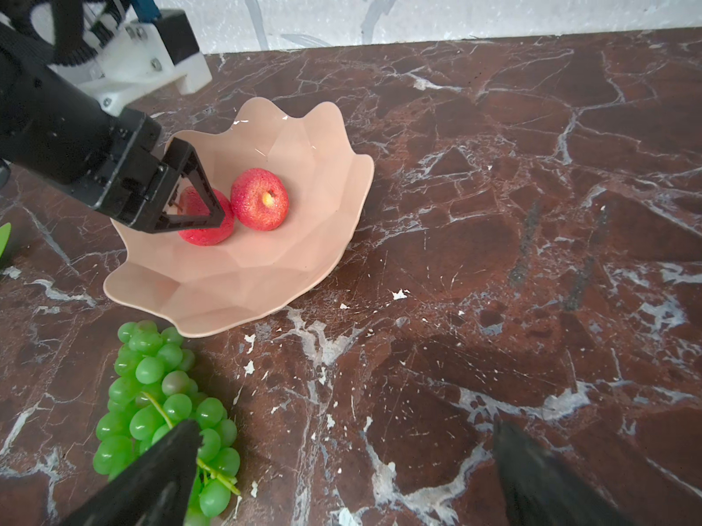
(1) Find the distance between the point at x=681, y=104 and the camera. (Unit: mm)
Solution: That's 314 millimeters.
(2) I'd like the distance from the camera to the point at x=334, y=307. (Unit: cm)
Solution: The point at x=334, y=307 sits about 26.7 centimeters away.
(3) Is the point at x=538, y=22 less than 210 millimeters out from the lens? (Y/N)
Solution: N
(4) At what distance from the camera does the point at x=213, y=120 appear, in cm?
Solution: About 45.0 centimeters from the camera.
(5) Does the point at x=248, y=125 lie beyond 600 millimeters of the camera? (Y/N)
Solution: N
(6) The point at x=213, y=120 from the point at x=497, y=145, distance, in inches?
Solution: It's about 15.7 inches.
